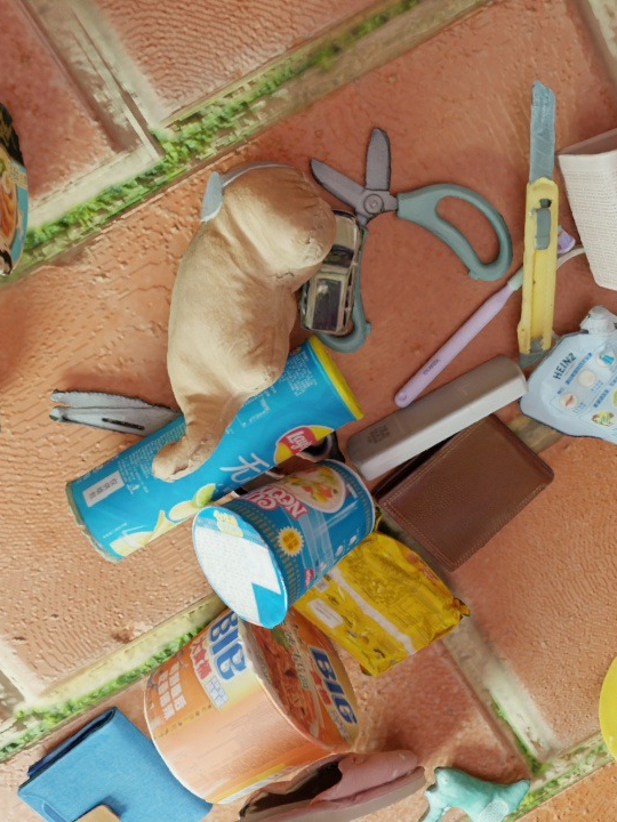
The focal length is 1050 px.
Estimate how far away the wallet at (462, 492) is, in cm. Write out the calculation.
Edges: (406, 536), (515, 435)
Actual size parallel to the image plane ~ 12.3 cm
Size in pixels = sqrt((515 - 406)**2 + (536 - 435)**2) = 149 px
Distance from the camera = focal length * actual size / size in pixels = 1050 * 12.3 / 149 = 86.7 cm
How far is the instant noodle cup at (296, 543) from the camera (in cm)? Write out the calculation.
Edges: (204, 574), (375, 508)
Actual size parallel to the image plane ~ 13.6 cm
Size in pixels = sqrt((375 - 204)**2 + (574 - 508)**2) = 183 px
Distance from the camera = focal length * actual size / size in pixels = 1050 * 13.6 / 183 = 78.0 cm
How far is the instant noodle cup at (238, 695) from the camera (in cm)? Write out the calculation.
Edges: (151, 739), (340, 659)
Actual size parallel to the image plane ~ 16.1 cm
Size in pixels = sqrt((340 - 151)**2 + (739 - 659)**2) = 205 px
Distance from the camera = focal length * actual size / size in pixels = 1050 * 16.1 / 205 = 82.5 cm
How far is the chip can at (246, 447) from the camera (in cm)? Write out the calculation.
Edges: (78, 526), (340, 371)
Actual size parallel to the image plane ~ 22.2 cm
Size in pixels = sqrt((340 - 78)**2 + (526 - 371)**2) = 304 px
Distance from the camera = focal length * actual size / size in pixels = 1050 * 22.2 / 304 = 76.7 cm
